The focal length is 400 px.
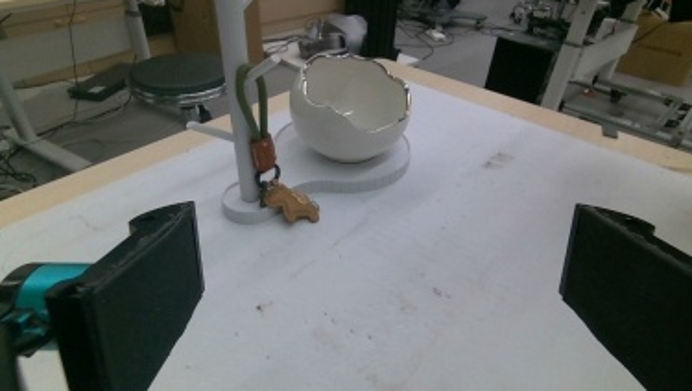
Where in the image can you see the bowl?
[347,111]

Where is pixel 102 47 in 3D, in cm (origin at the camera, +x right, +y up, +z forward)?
(-106.9, 65.2, 173.9)

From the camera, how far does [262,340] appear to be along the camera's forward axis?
0.291 m

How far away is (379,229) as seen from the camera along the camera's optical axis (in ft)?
1.290

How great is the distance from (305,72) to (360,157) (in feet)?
0.359

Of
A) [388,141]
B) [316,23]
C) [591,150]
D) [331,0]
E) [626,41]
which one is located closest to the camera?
[388,141]

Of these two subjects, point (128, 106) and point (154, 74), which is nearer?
point (154, 74)

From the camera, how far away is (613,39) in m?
2.108

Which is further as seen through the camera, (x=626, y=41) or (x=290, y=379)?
(x=626, y=41)

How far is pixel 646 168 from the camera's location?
1.679ft

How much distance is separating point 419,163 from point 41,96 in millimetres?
2296

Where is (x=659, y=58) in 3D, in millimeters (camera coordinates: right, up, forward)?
(2021, 885, 2590)

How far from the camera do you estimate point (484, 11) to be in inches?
147.01

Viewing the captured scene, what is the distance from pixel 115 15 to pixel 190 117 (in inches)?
33.56

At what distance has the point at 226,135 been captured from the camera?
1.144ft

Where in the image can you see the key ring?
(268, 166)

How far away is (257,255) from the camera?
357 mm

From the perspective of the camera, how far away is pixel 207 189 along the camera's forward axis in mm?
432

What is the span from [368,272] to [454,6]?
392.3 centimetres
